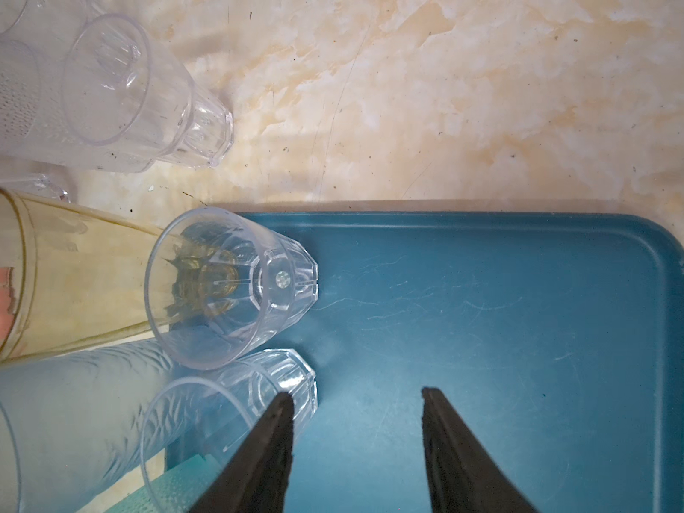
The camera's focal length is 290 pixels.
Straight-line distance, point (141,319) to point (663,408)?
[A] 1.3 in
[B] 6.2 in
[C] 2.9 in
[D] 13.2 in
[D] 13.2 in
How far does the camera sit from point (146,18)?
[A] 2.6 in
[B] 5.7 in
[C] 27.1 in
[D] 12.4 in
[D] 12.4 in
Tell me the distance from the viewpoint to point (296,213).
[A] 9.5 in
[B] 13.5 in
[A] 9.5 in
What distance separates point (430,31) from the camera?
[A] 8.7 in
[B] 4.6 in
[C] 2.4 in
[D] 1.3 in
[A] 8.7 in
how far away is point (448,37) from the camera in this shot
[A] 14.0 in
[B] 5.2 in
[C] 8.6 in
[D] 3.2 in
[C] 8.6 in
